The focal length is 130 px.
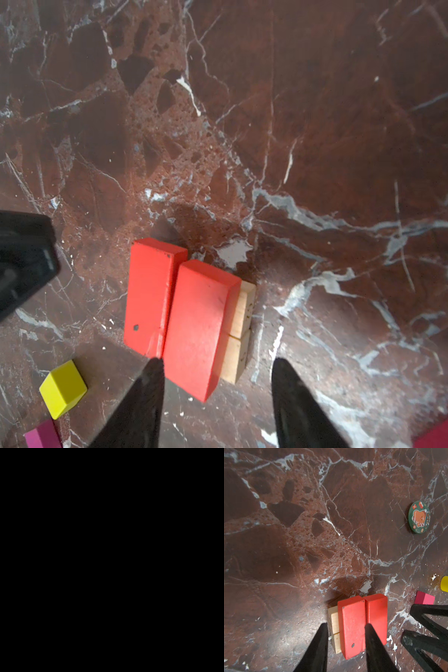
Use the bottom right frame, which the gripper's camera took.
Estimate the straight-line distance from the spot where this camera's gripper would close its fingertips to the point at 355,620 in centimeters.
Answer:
5.2

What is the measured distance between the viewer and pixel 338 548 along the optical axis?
157 mm

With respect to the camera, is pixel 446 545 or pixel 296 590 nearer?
pixel 296 590

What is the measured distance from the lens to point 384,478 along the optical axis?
17.0 centimetres

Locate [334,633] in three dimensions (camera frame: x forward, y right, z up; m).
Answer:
(0.151, -0.001, -0.082)

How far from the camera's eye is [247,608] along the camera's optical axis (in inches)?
5.18

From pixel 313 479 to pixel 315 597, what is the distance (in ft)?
0.409

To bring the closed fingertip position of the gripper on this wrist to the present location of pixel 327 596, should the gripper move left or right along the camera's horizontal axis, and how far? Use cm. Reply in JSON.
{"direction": "left", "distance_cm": 1.9}

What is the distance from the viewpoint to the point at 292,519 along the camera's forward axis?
0.450 feet

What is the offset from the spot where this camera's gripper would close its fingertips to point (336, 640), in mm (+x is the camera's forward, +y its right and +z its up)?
(59, -8, -40)

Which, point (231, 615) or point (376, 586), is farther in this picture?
point (376, 586)

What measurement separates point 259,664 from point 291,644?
0.032 m

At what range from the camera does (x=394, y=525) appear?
7.22 inches

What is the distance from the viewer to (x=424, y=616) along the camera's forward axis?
14.9cm

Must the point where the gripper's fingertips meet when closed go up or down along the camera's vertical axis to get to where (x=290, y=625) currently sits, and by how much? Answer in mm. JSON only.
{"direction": "down", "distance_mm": 18}

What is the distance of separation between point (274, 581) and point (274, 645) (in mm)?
65

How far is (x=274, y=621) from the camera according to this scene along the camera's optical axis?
141 mm

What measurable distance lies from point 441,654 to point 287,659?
0.509ft

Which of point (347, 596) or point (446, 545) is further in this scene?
point (446, 545)

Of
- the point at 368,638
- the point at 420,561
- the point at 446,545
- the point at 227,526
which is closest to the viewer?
the point at 368,638

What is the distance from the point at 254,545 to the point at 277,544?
0.019 metres

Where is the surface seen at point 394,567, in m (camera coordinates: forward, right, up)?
(0.191, 0.094, -0.011)

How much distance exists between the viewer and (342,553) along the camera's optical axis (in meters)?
0.160

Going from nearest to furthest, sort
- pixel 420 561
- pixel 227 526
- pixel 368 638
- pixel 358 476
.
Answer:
pixel 368 638 → pixel 227 526 → pixel 358 476 → pixel 420 561

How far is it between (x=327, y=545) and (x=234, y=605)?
0.345ft

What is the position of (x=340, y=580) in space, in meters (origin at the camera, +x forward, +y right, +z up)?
(0.162, 0.006, -0.024)

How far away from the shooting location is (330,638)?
0.165m
